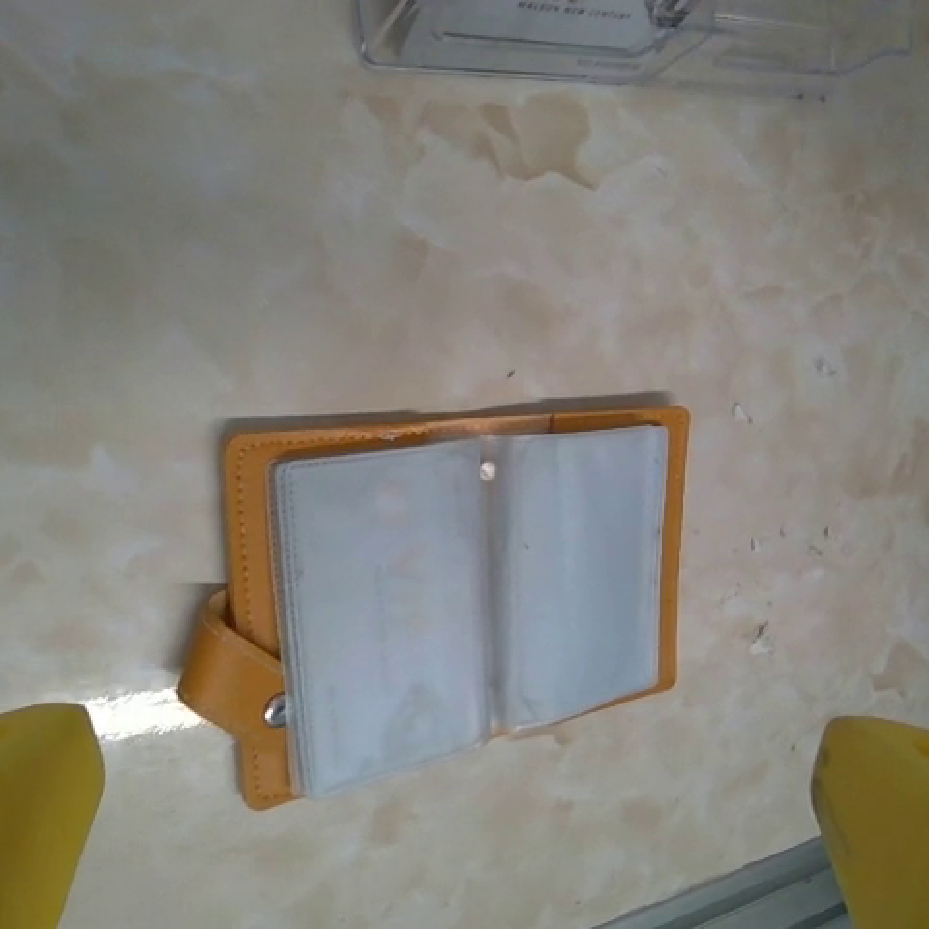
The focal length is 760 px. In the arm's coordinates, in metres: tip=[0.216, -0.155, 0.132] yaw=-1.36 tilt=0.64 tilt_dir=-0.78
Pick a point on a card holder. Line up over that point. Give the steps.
Card holder: at (465, 600)
Spot straight below the gripper: (210, 554)
Gap right in the picture ≈ 0.071 m
Gap up in the picture ≈ -0.020 m
Picture right, in the arm's axes = (cos(yaw), sin(yaw)) = (cos(-1.36), sin(-1.36)) = (0.209, -0.978)
Picture up, in the arm's axes = (-sin(yaw), cos(yaw)) = (0.978, 0.209)
Move = gap right × picture right + gap up × picture up = 0.071 × (0.209, -0.978) + (-0.020) × (0.978, 0.209) = (-0.005, -0.074) m
New position = tip + move = (0.216, -0.155) + (-0.005, -0.074) = (0.211, -0.229) m
Length of the move = √((-0.005)² + (-0.074)²) = 0.074 m
Lined up to begin with (within 0.02 m)? 0.074 ≥ 0.02, so no
